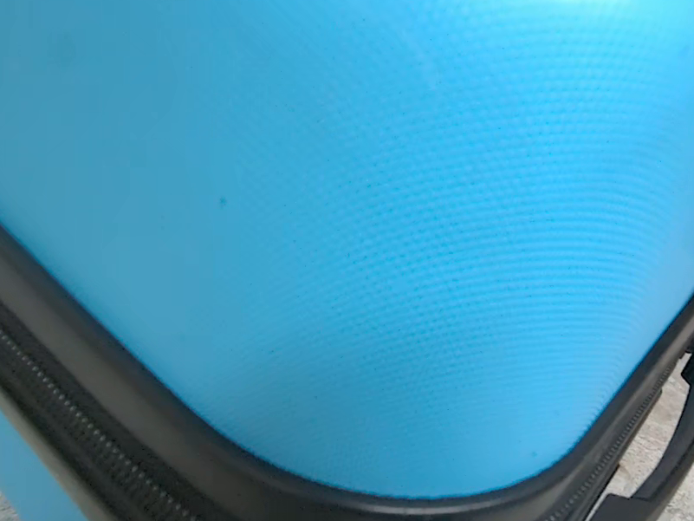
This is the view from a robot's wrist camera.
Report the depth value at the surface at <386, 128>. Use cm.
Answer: The camera is 6.4 cm from the surface at <386, 128>.
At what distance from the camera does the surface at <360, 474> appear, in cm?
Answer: About 8.5 cm from the camera.
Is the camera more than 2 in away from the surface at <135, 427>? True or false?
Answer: True
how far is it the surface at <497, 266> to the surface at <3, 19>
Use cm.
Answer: About 7.8 cm apart.
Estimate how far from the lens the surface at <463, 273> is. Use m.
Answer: I'd estimate 0.068 m.
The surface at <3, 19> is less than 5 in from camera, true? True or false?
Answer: True
